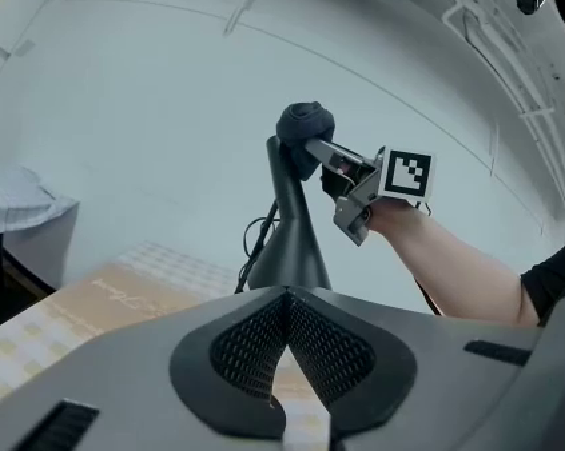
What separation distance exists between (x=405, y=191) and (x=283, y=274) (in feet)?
0.62

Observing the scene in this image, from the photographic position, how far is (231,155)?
1008mm

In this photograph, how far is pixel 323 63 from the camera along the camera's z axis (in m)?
1.01

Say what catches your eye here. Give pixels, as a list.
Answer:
- cable (249, 242)

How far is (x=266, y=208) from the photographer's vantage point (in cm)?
108.1

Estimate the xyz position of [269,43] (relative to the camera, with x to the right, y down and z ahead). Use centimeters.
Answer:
(-8.8, -111.5, 93.3)

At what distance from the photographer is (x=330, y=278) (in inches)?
47.25

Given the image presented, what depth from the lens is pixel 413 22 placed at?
3.516ft

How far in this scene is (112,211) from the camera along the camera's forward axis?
93.3 centimetres

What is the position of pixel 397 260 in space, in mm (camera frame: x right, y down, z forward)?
(774, 263, 1286)

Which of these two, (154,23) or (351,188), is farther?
(154,23)

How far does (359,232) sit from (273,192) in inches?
32.23

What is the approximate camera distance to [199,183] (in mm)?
1000

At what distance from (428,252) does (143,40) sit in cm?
167.9

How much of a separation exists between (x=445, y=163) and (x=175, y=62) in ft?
6.73

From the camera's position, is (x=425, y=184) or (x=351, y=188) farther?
(x=351, y=188)

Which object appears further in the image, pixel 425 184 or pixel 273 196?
pixel 273 196

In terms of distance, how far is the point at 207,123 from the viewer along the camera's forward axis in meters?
0.96
